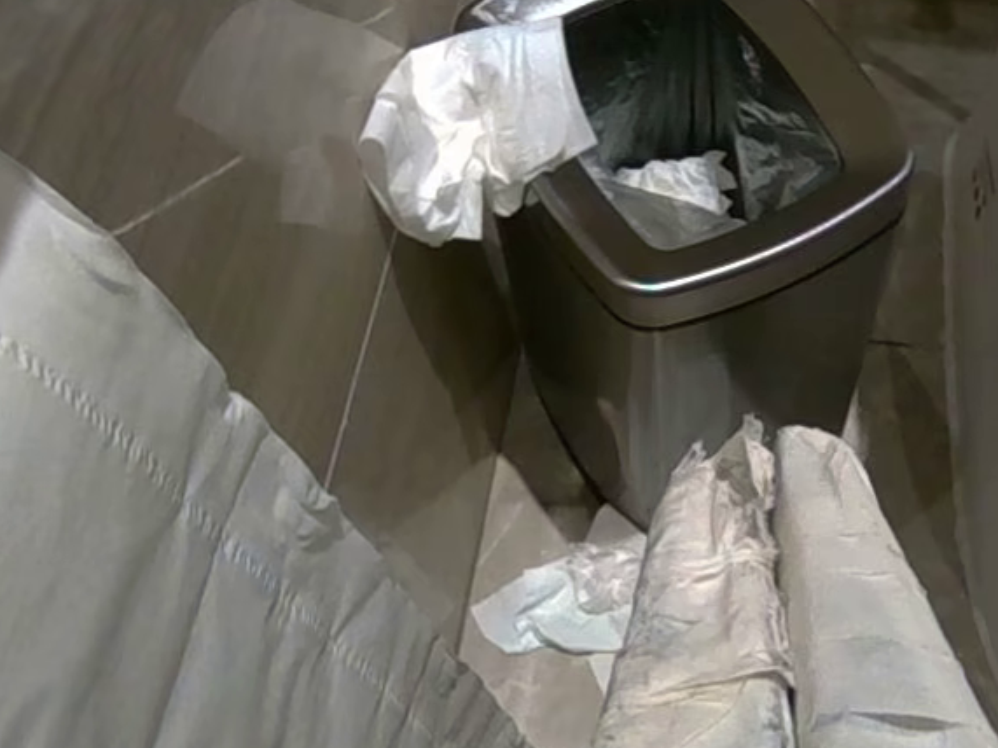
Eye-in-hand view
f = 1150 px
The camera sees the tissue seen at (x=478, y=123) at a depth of 53.7 centimeters.
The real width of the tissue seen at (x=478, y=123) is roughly 10.4 centimeters.
